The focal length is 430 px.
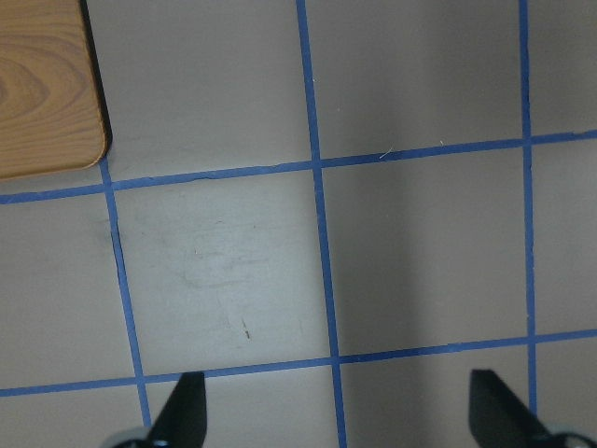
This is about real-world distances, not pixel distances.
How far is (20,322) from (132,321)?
0.14 metres

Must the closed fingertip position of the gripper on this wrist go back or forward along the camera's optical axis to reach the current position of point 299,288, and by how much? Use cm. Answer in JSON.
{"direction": "forward", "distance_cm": 35.5}

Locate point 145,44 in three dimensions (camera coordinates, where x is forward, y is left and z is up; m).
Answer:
(0.473, 0.172, 0.196)

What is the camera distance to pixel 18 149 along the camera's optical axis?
1.594 ft

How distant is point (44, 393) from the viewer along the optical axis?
1.747 feet

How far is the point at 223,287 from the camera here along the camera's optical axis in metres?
0.51

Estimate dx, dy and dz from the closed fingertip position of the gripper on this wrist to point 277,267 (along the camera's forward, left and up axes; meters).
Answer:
(0.351, 0.042, 0.006)

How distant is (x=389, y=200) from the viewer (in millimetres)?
500

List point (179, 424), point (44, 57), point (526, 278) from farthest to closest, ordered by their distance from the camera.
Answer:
1. point (526, 278)
2. point (44, 57)
3. point (179, 424)

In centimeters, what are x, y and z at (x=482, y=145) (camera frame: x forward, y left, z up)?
(49.2, -20.5, 8.9)

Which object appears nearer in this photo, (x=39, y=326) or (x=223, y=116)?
(x=223, y=116)

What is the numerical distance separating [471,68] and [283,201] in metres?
0.26

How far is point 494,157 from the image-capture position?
0.49 m

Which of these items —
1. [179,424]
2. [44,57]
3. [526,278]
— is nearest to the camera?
[179,424]

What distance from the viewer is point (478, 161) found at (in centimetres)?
49.4

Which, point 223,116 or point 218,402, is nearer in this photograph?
point 223,116

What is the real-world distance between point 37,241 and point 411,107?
0.46 metres

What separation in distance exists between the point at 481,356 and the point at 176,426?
498 millimetres

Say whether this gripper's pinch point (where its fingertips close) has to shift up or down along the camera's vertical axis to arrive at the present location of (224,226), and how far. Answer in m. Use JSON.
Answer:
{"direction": "up", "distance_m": 0.055}

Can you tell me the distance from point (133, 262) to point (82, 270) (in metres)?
0.06

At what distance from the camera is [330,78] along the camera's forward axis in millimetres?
480

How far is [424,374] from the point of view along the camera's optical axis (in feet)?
1.75

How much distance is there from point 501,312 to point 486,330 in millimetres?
29

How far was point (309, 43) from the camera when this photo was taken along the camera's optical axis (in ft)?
1.56

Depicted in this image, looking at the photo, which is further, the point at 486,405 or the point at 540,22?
the point at 540,22

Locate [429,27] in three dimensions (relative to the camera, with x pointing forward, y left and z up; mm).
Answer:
(473, -139, 215)

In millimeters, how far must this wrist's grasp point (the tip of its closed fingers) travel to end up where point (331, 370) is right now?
390
